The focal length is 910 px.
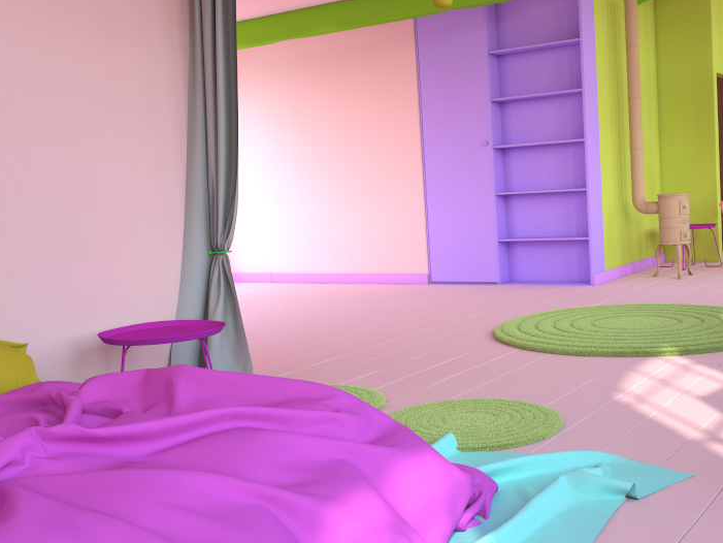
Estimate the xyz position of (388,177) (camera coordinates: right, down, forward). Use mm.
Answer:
(293, -1027, 9927)

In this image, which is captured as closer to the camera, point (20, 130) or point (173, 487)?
point (173, 487)

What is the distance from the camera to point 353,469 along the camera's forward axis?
2612 mm

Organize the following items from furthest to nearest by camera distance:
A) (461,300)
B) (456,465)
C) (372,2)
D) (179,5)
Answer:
(372,2) > (461,300) > (179,5) > (456,465)

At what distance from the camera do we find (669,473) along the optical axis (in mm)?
3198

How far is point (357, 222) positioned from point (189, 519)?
818cm

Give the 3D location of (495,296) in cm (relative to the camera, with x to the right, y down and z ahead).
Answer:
(123, 23, 838)

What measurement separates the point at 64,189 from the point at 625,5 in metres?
6.44

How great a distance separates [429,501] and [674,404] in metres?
1.93

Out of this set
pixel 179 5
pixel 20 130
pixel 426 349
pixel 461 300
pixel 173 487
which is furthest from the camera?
pixel 461 300

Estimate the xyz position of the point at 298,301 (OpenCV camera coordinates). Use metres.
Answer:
(-0.61, 0.30, 8.95)

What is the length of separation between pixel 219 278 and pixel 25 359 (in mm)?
1506

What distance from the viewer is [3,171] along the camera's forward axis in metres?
4.23

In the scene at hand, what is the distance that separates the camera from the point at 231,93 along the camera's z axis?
5139mm

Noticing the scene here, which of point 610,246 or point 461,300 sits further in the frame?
point 610,246

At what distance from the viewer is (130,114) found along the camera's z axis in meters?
4.83

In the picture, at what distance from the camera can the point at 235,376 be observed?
307 centimetres

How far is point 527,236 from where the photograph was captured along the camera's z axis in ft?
30.5

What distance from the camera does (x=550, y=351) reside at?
5.52 meters

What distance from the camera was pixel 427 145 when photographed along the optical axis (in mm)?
9571

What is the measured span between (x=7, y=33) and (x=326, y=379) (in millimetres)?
2417

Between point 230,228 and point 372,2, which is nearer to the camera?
point 230,228

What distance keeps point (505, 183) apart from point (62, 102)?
18.7 feet
